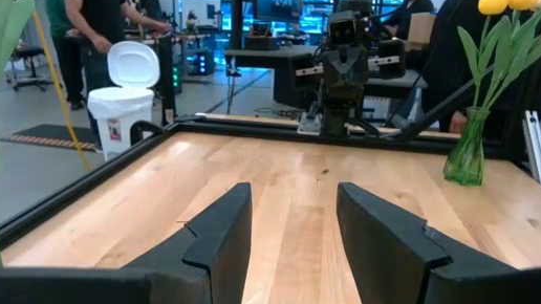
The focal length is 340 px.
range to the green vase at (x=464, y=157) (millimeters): 577
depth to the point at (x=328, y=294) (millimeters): 334
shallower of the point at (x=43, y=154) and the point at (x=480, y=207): point at (x=480, y=207)
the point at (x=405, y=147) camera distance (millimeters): 730
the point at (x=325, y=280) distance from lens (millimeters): 351
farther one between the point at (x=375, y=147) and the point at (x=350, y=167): point at (x=375, y=147)
